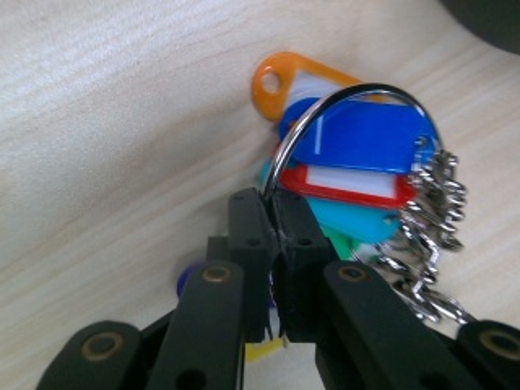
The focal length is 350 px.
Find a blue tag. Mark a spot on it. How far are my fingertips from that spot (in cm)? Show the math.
Where the fingertips would meet: at (261, 218), depth ≈ 11.4 cm
Blue tag: at (366, 134), depth ≈ 9.0 cm
Forward = object depth − fingertip depth = 9.0 − 11.4 = -2.4 cm
Right of the fingertips ≈ 2.5 cm
Down from the fingertips ≈ -2.3 cm
Distance = √(forward² + right² + down²) = √((-2.4)² + 2.5² + (-2.3)²) = 4.2 cm
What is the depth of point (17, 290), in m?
0.113
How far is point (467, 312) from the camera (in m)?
0.155
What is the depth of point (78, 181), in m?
0.109
